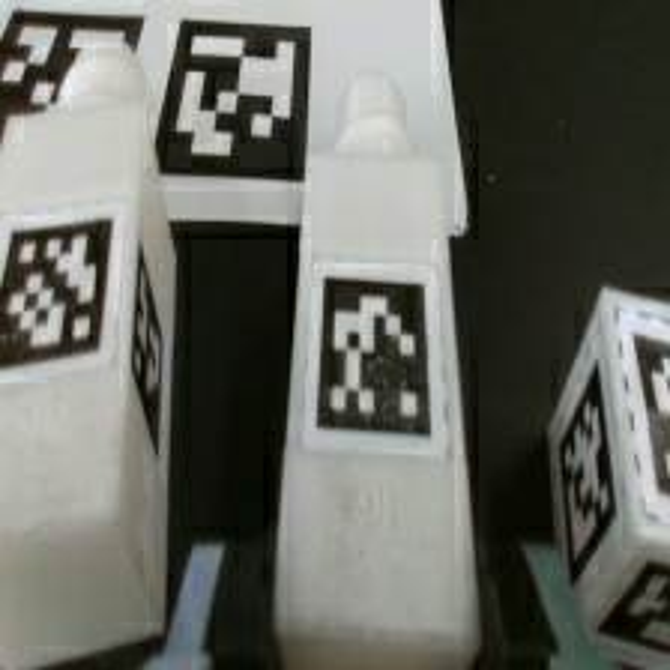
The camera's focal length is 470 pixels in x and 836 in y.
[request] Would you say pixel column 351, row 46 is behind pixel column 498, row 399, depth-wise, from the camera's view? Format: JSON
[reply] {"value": true}
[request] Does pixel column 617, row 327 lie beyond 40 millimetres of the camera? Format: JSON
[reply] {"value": true}
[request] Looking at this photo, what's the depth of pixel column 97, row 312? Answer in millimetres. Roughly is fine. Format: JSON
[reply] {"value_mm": 90}
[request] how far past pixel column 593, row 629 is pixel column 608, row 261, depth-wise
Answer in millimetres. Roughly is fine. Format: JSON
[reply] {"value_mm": 47}
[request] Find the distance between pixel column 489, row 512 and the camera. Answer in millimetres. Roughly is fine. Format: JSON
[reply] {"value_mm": 110}
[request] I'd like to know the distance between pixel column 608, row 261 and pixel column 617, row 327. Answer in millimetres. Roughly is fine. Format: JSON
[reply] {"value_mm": 57}
